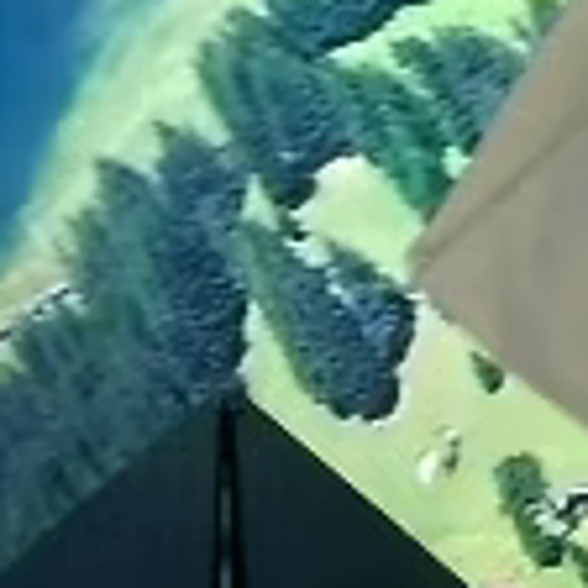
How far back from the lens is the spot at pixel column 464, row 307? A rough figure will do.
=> 362 mm
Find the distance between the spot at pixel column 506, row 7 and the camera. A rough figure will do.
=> 350 mm
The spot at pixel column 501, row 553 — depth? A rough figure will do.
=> 364 mm
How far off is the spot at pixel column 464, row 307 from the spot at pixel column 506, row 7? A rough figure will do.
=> 84 mm
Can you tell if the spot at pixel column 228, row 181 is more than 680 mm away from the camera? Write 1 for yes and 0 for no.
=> 0
